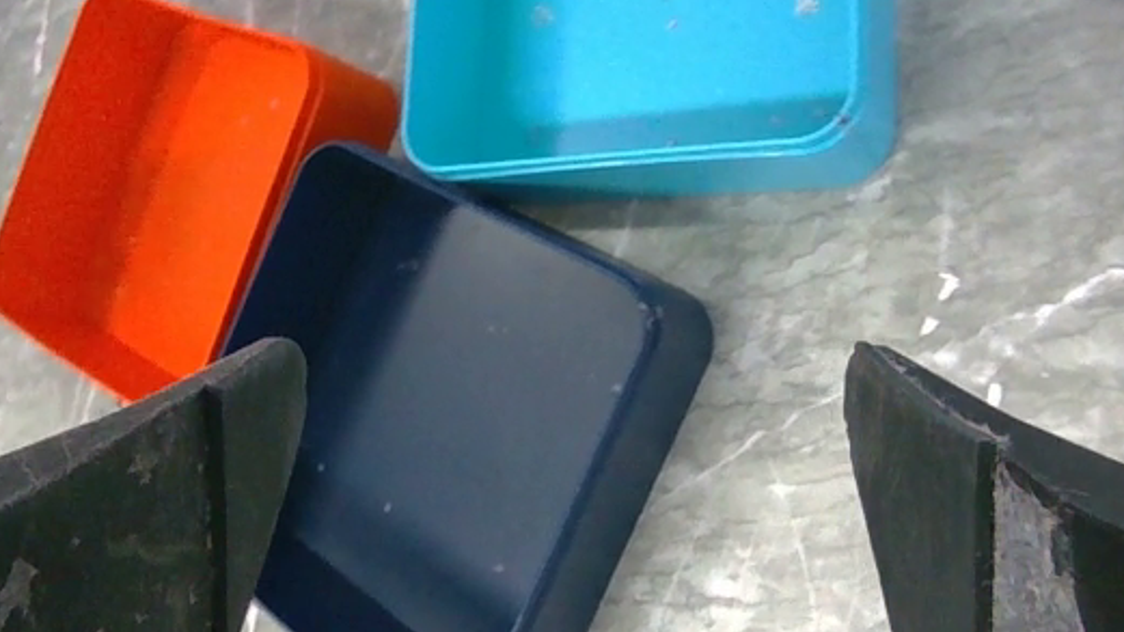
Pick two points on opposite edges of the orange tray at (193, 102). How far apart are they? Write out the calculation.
Physical span ≈ 20.2 cm
Edges: (114, 391), (252, 31)
Span in pixels = √((252 − 114)² + (391 − 31)²) = 386 px
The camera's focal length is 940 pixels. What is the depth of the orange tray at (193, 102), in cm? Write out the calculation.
Distance = focal length × physical span ÷ span in pixels = 940 × 20.2 ÷ 386 = 49.2 cm
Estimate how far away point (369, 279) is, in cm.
44.6
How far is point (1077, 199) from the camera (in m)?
0.316
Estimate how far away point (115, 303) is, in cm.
52.6
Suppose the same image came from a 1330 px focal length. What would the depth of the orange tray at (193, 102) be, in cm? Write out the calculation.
Distance = focal length × physical span ÷ span in pixels = 1330 × 20.2 ÷ 386 = 69.6 cm
